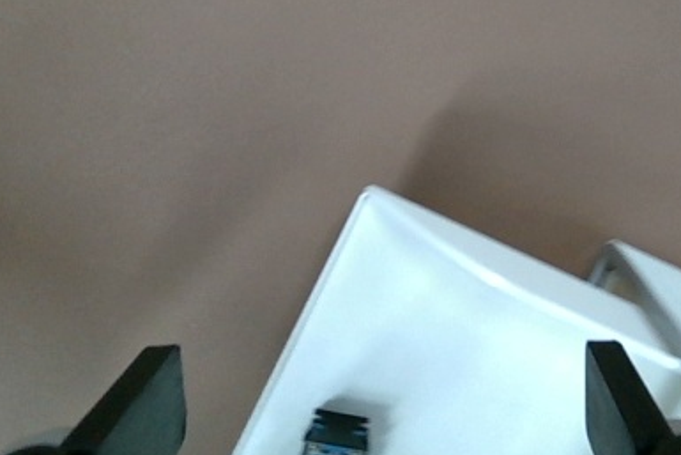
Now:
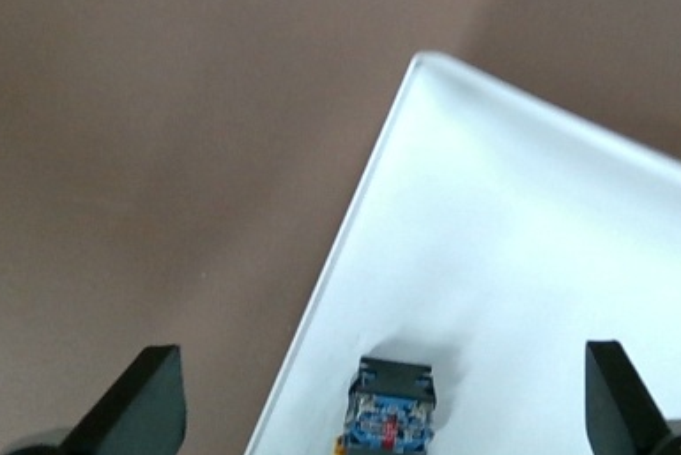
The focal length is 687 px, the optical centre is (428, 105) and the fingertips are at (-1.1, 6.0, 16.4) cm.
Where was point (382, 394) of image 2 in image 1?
[327, 443]
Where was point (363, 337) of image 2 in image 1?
[318, 393]
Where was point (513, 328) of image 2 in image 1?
[433, 392]
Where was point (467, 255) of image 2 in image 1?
[400, 335]
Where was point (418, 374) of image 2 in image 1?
[357, 425]
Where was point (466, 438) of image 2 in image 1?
out of view
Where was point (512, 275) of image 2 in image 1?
[433, 352]
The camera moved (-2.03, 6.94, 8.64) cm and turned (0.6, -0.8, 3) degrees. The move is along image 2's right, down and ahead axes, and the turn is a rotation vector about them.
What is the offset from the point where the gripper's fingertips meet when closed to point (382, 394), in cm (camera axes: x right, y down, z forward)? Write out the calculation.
Same point in image 1: (327, 443)
Lens distortion: small
Without the rotation = (327, 443) rotated by (-0.6, 0.8, -3) degrees = (354, 456)
Parallax in y = 456 - 394 = 62 px
Pixels from centre = 456 - 105 = 351 px
Depth = (focal length * move down - pixels from centre * move ahead) / parallax = (687 * 6.94 - 351 * 8.64) / 62 = (4767.78 - 3032.64) / 62 = 1735.14 / 62 = 28.0 cm
Right of the camera = (x - centre x) * depth / focal length = (382 - 428) * 28.0 / 687 = -1.9 cm
Down from the camera = (y - centre y) * depth / focal length = (394 - 105) * 28.0 / 687 = 11.8 cm
From the fingertips = (right, down, depth) - fingertips = (-1.9, 11.8, 28.0) - (-1.1, 6.0, 16.4) = (-0.8, 5.8, 11.6) cm
Between the fingers? no
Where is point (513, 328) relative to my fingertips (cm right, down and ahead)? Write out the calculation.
Same point in image 1: (433, 392)
Lens distortion: small
Without the rotation = (433, 392) rotated by (-0.6, 0.8, -3) degrees = (458, 400)
Parallax in y = 400 - 328 = 72 px
Pixels from centre = 400 - 105 = 295 px
Depth = (focal length * move down - pixels from centre * move ahead) / parallax = (687 * 6.94 - 295 * 8.64) / 72 = (4767.78 - 2548.8) / 72 = 2218.98 / 72 = 30.8 cm
Right of the camera = (x - centre x) * depth / focal length = (513 - 428) * 30.8 / 687 = 3.8 cm
Down from the camera = (y - centre y) * depth / focal length = (328 - 105) * 30.8 / 687 = 10.0 cm
From the fingertips = (right, down, depth) - fingertips = (3.8, 10.0, 30.8) - (-1.1, 6.0, 16.4) = (4.9, 4.0, 14.4) cm
Between the fingers? no
